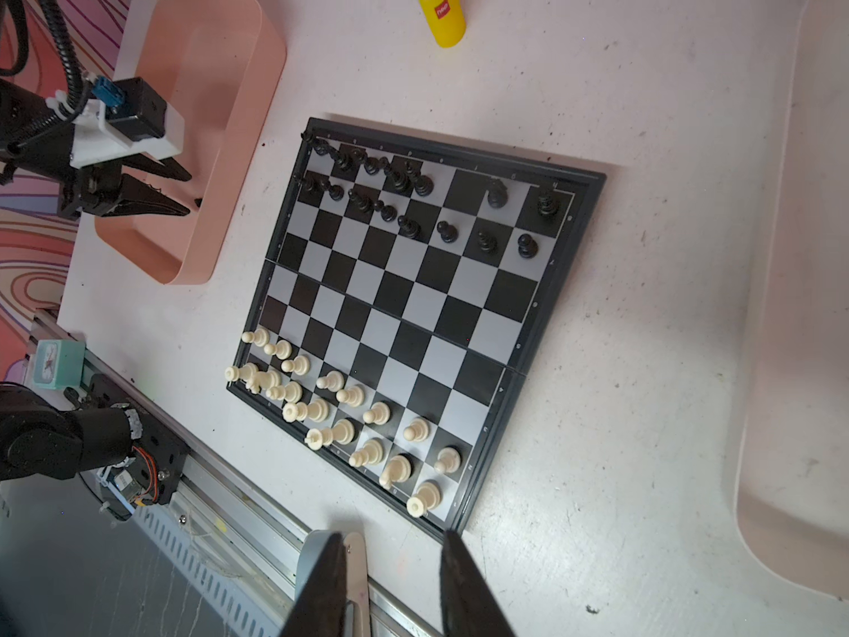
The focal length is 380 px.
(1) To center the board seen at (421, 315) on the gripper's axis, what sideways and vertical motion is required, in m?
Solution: Aligning the claw with the board seen at (421, 315) in gripper coordinates takes 0.027 m to the right and 0.026 m down.
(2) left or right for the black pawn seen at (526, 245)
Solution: Right, as far as I can tell.
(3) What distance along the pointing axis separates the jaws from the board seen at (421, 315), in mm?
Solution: It's 196 mm.
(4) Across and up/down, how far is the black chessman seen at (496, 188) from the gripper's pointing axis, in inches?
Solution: Move 3.0 in to the right and 2.2 in up.
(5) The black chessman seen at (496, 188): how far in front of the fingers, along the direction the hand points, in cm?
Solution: About 20.6 cm.
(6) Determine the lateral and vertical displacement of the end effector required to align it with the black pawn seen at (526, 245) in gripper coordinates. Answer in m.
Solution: To center the black pawn seen at (526, 245) on the tool axis, the gripper moves 0.089 m to the right and 0.029 m up.
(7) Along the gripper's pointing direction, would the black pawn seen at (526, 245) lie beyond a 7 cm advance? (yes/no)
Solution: Yes.
